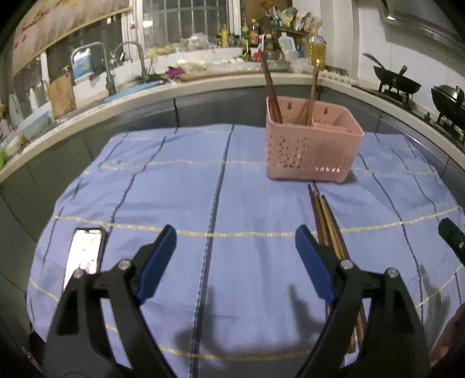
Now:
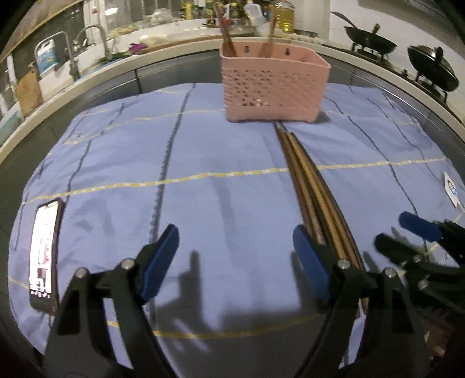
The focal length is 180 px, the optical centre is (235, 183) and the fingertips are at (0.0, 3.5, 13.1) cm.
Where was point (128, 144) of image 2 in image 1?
[174, 188]
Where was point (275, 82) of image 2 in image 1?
[313, 149]
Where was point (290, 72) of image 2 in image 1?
[327, 140]
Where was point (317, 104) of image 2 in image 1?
[347, 168]
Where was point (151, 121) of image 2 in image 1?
[196, 167]
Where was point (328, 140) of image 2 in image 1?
[353, 202]
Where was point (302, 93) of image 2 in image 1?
[335, 159]
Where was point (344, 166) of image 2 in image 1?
[363, 228]
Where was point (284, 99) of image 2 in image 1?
[319, 164]
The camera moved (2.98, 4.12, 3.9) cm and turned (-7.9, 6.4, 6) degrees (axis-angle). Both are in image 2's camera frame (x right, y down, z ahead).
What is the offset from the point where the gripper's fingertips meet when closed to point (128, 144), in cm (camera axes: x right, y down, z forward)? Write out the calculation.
Match in image 1: (174, 188)
Lens distortion: too large to triangulate
Depth: about 23.4 cm
Right of the camera: about -16.2 cm
Down from the camera: about -5.9 cm
From the fingertips = (right, down, depth) - fingertips = (-16.2, -5.9, 23.4) - (0.0, 3.5, 13.1) = (-16.2, -9.4, 10.3) cm
Between the fingers? no
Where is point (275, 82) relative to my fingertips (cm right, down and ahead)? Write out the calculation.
Match in image 1: (313, 149)
Lens distortion: too large to triangulate
Depth: about 21.9 cm
Right of the camera: about 5.6 cm
Down from the camera: about -14.2 cm
From the fingertips = (right, down, depth) - fingertips = (5.6, -14.2, 21.9) - (0.0, 3.5, 13.1) = (5.6, -17.7, 8.8) cm
Between the fingers? no
